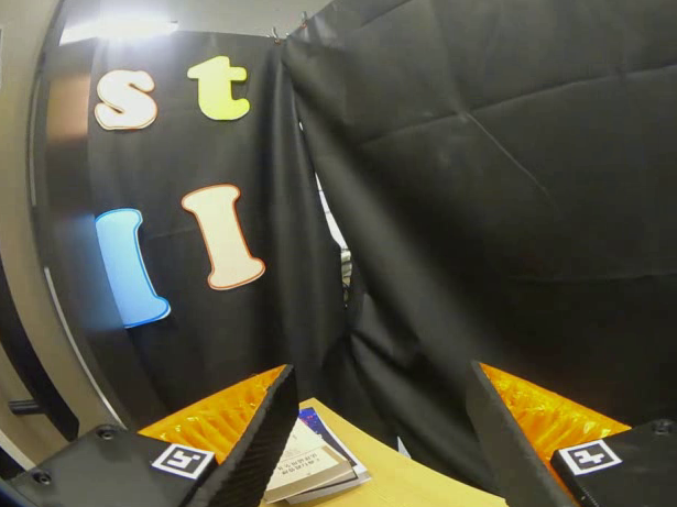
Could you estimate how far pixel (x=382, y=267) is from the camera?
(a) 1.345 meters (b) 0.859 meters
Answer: b
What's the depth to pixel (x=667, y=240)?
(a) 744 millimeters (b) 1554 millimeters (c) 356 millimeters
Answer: c
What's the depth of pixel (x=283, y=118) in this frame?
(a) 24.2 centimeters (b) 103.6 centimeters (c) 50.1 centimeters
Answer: b
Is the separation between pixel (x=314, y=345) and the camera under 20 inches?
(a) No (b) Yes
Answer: a
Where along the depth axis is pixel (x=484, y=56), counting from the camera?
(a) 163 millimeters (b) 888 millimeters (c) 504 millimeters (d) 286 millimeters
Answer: c
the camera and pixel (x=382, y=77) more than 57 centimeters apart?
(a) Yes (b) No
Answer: a
